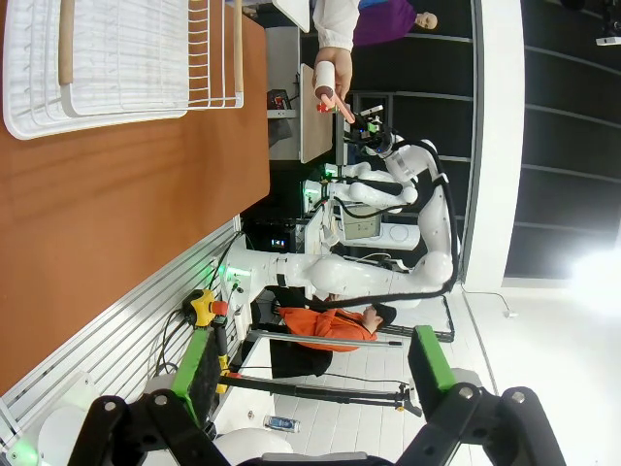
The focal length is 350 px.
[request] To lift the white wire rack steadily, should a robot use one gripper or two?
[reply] Two
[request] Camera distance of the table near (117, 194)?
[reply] ~49 cm
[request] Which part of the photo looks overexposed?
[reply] The bright white glare at the right edge is overexposed.
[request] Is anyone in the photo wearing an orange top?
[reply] Yes, a person in the background is wearing an orange top.
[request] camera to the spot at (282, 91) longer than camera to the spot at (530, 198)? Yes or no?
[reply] no
